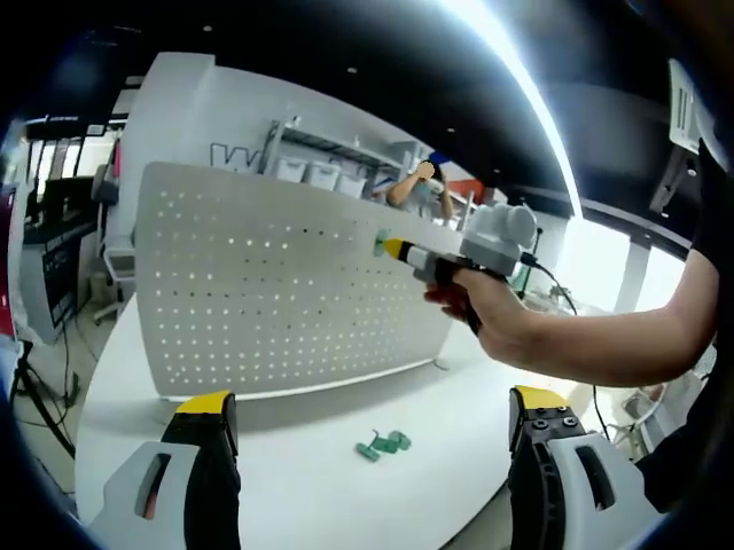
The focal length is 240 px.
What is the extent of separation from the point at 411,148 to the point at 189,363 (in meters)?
3.147

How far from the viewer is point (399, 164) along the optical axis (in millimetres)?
2649

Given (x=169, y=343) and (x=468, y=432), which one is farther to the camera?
(x=468, y=432)

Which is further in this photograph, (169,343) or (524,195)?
(524,195)

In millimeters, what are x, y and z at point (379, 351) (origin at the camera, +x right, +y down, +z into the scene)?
(19, 155, 518)

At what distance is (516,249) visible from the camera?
0.694ft

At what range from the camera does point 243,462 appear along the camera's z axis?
23.8cm

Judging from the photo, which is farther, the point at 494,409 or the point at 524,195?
the point at 524,195

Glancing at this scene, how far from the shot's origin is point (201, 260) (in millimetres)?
259

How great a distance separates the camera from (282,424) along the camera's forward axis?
337 mm

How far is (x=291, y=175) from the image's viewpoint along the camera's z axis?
1995 millimetres

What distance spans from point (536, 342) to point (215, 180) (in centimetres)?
39.1

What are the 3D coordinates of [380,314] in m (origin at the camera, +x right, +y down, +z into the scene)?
(0.019, 0.068, 0.479)

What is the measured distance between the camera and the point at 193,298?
26.6cm

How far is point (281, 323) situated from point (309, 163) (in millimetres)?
2100

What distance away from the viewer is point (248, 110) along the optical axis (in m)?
1.941

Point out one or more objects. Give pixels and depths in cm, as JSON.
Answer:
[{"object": "counter", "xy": [321, 481], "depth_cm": 25.0}]

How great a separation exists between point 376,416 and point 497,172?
4.661m
